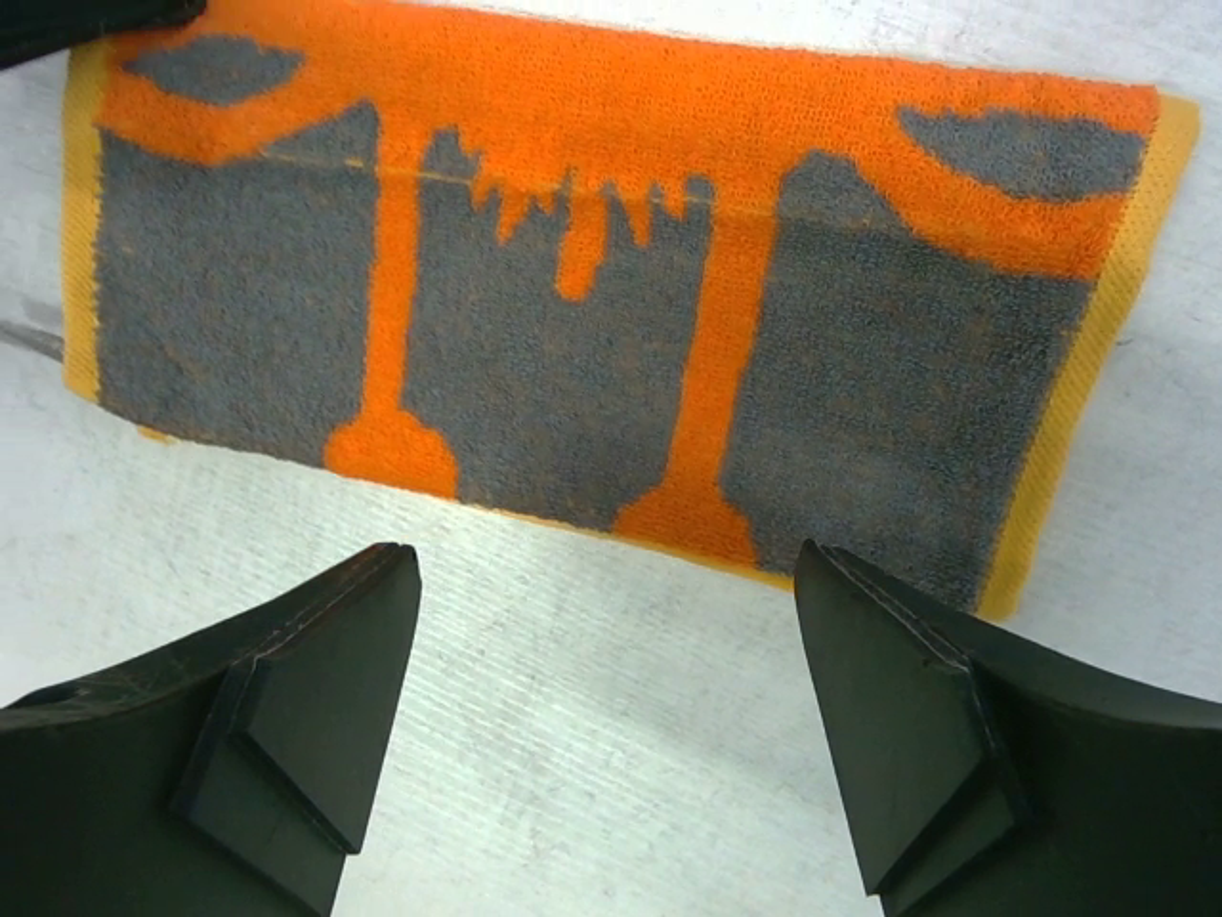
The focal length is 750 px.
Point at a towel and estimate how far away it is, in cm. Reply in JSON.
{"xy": [701, 300], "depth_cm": 18.5}
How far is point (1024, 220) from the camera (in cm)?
16.4
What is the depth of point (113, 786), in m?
0.060
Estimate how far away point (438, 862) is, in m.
0.260
